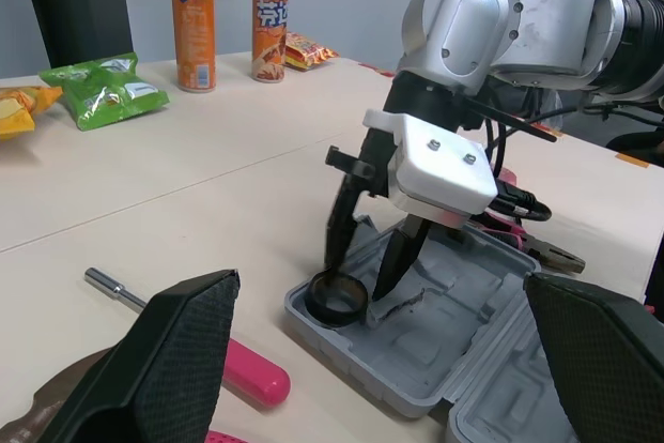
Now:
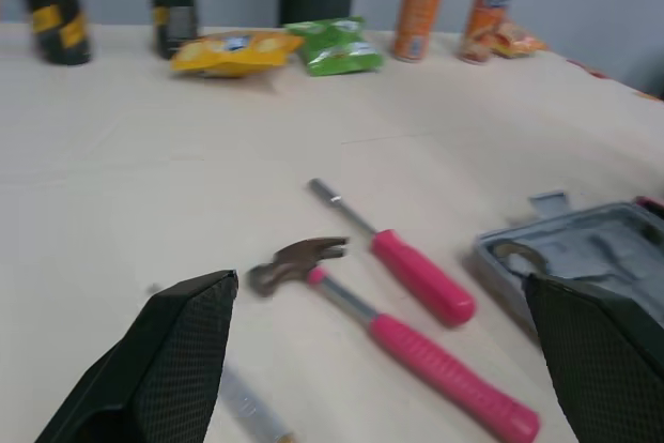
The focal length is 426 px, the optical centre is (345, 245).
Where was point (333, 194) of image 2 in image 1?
[113, 284]
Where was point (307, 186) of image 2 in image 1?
[83, 279]
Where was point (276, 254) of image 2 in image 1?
[35, 396]
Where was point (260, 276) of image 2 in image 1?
[13, 436]
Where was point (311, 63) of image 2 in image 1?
[80, 115]
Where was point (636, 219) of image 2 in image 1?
[439, 224]
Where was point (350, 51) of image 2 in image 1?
[125, 94]
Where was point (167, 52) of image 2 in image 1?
out of view
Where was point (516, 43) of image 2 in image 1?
[308, 55]
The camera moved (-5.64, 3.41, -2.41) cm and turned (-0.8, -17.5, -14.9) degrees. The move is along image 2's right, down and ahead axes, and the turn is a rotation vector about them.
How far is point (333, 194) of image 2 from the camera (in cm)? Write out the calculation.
In image 1: (113, 284)
Lens distortion: small
Corrected for the turn = (113, 284) rotated by (0.8, 17.5, 14.9) degrees = (259, 236)
Parallax in x = 259 - 333 = -74 px
Pixels from centre = 259 - 345 = -86 px
Depth = (focal length * move right - pixels from centre * move ahead) / parallax = (426 * (-5.64) - (-86) * (-2.41)) / (-74) = (-2402.64 - 207.26) / (-74) = -2609.9 / (-74) = 35.3 cm
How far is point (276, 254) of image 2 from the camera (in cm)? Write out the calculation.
In image 1: (35, 396)
Lens distortion: too large to triangulate
Estimated depth ≈ 27.8 cm
